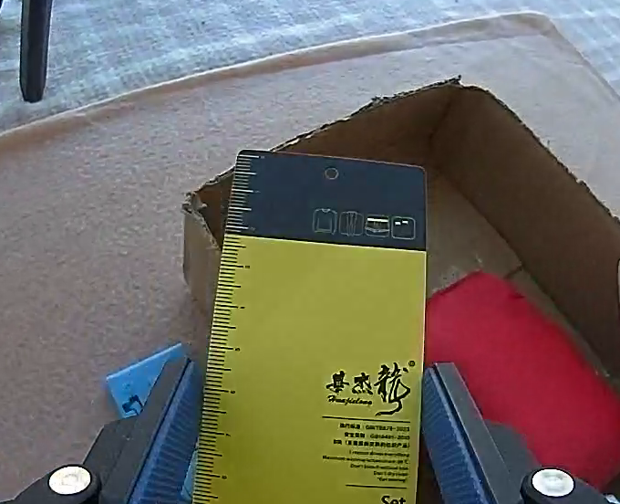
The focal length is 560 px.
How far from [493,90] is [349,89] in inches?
4.50

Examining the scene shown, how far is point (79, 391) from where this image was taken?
219 millimetres

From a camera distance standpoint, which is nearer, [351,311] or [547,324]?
[351,311]

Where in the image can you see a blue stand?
(145, 387)

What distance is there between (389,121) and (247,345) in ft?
0.58

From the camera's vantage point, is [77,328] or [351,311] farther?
[77,328]

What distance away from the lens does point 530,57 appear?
0.42 m

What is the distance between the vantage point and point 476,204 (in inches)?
11.95

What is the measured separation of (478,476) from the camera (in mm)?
81

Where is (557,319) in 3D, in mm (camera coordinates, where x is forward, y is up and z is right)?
(281, -37, 133)

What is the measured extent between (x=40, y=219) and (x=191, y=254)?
0.10 metres

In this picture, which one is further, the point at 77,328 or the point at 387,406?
the point at 77,328

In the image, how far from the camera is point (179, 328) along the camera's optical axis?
0.24 metres

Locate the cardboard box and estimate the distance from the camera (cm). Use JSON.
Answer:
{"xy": [501, 122], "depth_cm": 27.1}

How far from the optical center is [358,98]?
0.34 metres

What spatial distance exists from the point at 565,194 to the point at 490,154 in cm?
4.7

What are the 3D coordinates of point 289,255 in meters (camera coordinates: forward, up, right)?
(0.119, -0.001, -0.004)

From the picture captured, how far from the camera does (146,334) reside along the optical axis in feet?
0.78

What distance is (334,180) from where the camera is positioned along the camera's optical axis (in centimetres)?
12.4
